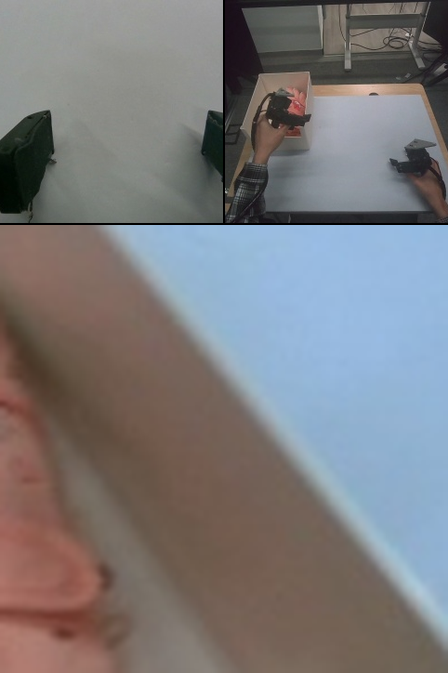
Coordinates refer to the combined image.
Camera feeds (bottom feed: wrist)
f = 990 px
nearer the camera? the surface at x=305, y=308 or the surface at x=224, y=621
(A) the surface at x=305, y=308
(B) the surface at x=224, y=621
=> B
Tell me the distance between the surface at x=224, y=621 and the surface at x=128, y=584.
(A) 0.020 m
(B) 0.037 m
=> B
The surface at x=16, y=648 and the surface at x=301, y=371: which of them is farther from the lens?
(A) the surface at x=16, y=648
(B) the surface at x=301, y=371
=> B
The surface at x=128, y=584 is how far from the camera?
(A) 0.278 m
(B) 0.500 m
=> A
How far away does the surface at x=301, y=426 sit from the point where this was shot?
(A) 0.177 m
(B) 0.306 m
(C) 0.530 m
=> B
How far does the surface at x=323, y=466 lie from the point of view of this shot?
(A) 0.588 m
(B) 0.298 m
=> B
